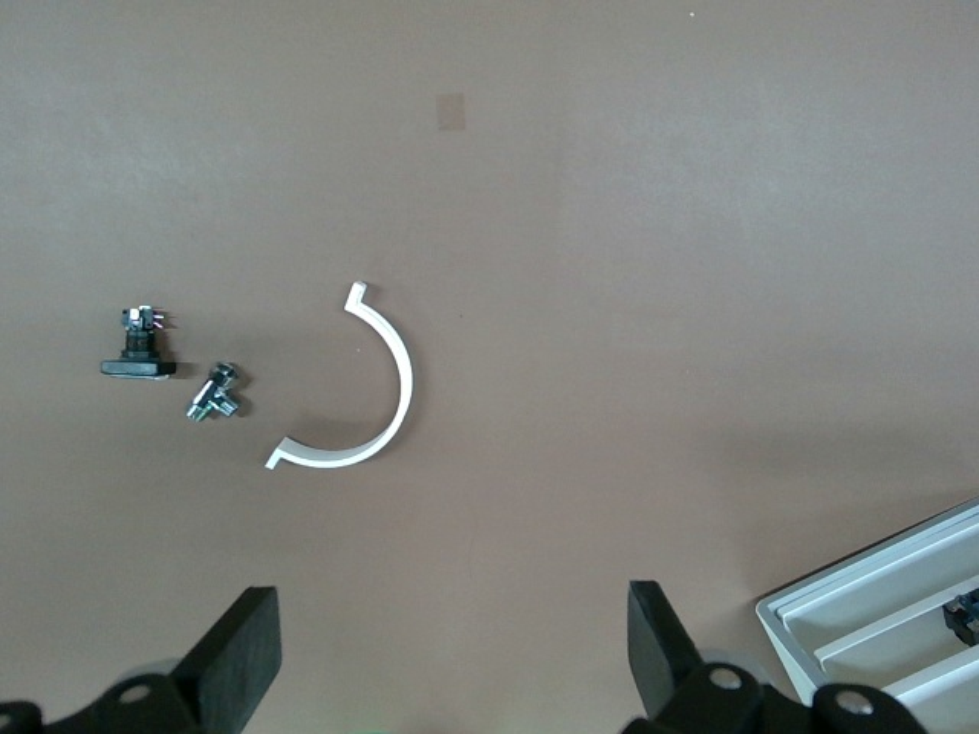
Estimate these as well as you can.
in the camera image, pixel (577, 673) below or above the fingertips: Below
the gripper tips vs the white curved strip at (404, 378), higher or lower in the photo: Lower
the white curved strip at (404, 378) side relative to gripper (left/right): Left
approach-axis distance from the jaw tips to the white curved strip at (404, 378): 38.4 cm
